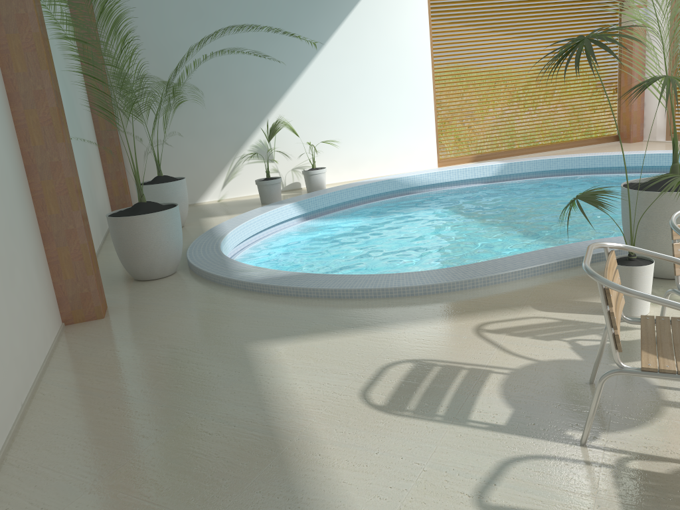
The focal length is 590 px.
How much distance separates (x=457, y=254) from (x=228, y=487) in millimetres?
4319

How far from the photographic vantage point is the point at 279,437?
106 inches

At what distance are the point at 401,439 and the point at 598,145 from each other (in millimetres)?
10814

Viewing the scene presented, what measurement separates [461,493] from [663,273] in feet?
8.94

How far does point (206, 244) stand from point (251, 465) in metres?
4.19

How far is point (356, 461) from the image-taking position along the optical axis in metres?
2.46

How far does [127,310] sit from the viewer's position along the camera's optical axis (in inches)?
186

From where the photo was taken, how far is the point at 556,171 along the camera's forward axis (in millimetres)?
10269

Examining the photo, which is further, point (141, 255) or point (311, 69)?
point (311, 69)

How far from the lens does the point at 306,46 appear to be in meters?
9.74

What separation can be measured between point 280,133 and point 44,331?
659 cm

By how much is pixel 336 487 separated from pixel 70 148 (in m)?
3.39

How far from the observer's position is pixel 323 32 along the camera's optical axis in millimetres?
9766

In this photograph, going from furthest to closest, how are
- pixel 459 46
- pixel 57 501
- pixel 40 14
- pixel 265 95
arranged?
pixel 459 46 → pixel 265 95 → pixel 40 14 → pixel 57 501

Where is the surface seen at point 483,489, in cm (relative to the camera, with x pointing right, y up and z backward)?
(54, -88, -221)

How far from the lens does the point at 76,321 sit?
455 cm

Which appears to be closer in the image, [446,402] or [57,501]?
[57,501]

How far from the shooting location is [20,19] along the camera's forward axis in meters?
4.01

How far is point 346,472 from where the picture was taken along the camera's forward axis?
2.39 m

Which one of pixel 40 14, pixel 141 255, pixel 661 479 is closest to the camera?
pixel 661 479

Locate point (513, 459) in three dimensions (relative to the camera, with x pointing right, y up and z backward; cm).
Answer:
(70, -82, -236)

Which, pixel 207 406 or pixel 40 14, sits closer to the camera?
pixel 207 406

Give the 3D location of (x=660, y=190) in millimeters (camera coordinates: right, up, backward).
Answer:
(2170, 439, -3989)
